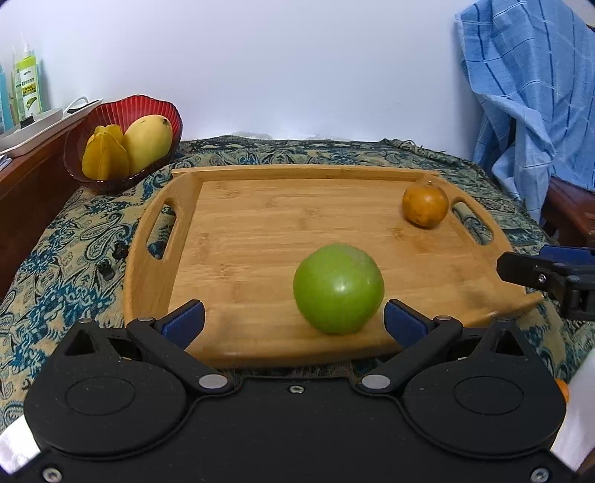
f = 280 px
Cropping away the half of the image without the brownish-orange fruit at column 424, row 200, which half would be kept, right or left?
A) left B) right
B) right
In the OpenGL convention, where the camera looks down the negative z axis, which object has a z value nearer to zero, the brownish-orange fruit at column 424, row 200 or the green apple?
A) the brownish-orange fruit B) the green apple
B) the green apple
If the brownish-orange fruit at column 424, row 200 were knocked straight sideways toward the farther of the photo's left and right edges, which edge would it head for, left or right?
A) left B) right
A) left
